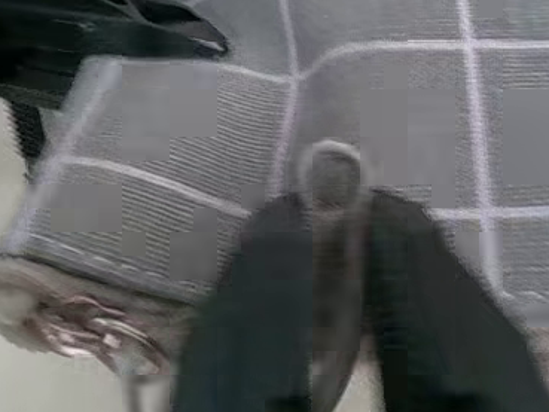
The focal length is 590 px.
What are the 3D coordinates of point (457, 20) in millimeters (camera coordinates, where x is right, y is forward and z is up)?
(39, 119, 39)

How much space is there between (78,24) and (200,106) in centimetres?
4.1

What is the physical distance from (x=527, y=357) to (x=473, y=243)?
0.03 meters

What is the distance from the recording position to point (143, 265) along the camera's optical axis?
0.10m

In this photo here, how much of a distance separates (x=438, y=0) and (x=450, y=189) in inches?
1.84

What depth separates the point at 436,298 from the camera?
0.07m

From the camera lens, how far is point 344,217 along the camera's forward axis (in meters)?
0.09

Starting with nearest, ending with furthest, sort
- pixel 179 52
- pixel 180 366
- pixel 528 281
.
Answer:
pixel 180 366, pixel 528 281, pixel 179 52

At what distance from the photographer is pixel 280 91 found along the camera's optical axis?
123 millimetres

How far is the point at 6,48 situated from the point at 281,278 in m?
0.11

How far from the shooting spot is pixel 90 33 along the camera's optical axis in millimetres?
136

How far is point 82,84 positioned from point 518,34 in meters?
0.09

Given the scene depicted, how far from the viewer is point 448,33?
11.8 cm

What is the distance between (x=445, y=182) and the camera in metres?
0.10

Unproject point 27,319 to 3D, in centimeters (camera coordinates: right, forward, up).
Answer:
(-4.1, 10.1, -1.9)

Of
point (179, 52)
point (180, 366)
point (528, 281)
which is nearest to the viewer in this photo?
point (180, 366)

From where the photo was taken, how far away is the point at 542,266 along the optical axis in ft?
0.30

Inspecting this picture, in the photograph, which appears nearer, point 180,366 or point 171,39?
point 180,366

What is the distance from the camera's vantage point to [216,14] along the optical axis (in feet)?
0.49

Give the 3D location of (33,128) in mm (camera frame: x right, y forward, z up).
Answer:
(-74, 182, 24)

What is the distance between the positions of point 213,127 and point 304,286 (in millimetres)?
55

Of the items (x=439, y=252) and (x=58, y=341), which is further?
(x=58, y=341)

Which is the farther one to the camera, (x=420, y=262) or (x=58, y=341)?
(x=58, y=341)
